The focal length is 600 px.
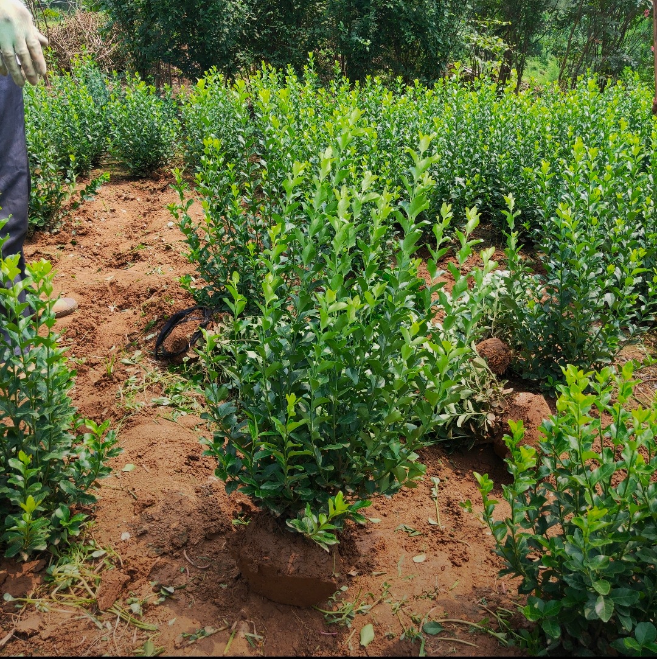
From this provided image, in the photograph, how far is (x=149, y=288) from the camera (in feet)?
14.2

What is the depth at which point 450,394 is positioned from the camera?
2146 mm

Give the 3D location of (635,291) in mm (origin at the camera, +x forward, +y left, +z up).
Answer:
(4047, -2067, 254)

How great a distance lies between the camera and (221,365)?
3.11 metres

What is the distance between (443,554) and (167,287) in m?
2.75

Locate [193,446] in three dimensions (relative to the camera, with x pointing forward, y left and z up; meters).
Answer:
(2.89, 0.65, -0.57)

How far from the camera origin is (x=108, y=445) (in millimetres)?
2305

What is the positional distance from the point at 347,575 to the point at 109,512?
3.38 feet

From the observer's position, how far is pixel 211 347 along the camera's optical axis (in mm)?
2154

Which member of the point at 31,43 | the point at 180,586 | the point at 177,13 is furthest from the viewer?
the point at 177,13

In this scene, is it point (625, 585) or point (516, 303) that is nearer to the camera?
point (625, 585)

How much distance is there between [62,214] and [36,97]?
2.38 metres

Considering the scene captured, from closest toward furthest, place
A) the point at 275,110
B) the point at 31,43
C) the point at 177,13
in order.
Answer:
1. the point at 31,43
2. the point at 275,110
3. the point at 177,13

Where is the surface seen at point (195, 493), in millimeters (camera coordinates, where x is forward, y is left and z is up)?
(2619, 579, -713)

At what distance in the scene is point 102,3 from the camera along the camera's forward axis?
10414 millimetres

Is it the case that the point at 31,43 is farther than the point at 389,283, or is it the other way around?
the point at 31,43

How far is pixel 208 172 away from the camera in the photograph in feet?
12.0

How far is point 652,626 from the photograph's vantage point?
1647 millimetres

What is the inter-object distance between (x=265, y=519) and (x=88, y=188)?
173 inches

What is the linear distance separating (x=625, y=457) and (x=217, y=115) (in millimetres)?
5342

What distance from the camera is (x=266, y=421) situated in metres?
2.14

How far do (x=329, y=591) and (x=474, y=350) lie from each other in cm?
139

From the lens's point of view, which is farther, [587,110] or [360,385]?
[587,110]
